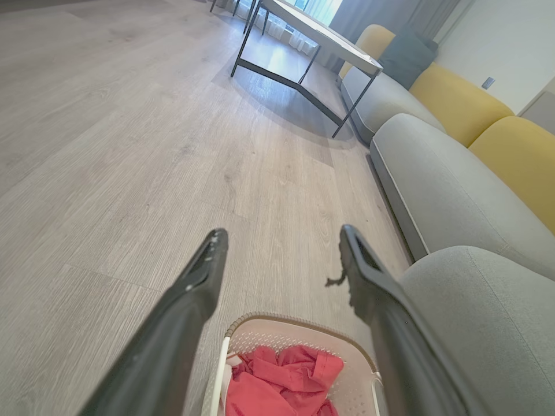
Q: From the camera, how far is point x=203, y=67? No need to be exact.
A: 1.60 meters
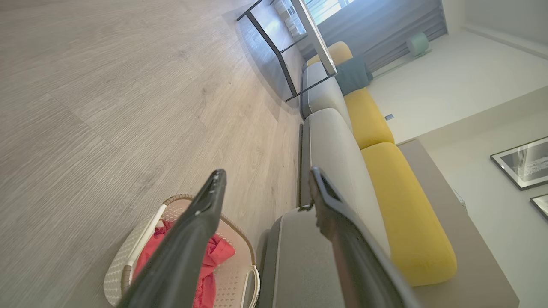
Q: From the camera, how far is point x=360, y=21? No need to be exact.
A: 3.44 meters
